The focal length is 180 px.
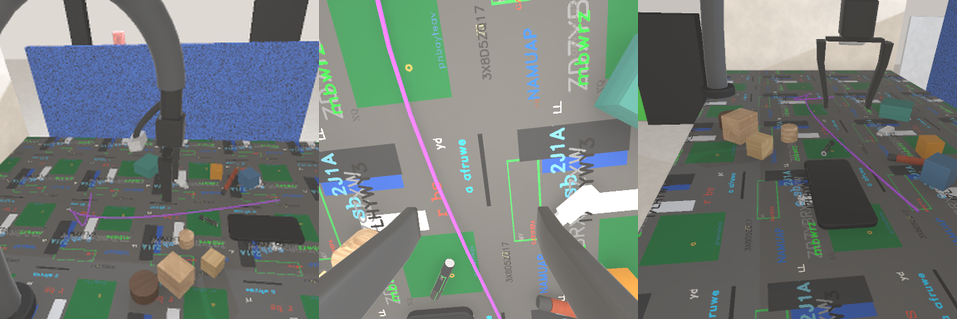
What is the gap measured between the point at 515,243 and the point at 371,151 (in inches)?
6.09

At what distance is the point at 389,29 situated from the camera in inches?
5.38

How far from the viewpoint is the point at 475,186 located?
0.16 meters

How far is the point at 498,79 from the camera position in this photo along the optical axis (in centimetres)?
13.8

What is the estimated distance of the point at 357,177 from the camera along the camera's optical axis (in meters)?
0.17

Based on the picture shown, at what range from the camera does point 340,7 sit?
0.448 feet

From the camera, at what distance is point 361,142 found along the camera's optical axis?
16.0 centimetres

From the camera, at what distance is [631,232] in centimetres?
16.0

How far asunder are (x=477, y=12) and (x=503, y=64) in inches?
1.52

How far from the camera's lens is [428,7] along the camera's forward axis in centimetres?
13.1

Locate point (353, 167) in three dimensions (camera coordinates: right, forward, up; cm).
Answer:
(-10.7, 16.7, -0.7)

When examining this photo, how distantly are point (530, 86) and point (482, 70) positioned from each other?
0.04 m

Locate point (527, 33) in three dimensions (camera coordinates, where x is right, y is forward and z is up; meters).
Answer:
(0.037, 0.129, 0.092)

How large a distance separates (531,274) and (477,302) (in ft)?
0.22

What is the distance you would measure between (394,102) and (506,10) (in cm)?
10.8

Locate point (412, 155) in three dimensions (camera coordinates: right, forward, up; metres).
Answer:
(-0.056, 0.159, 0.003)

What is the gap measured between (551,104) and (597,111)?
0.124 ft

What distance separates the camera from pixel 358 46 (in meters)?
0.14
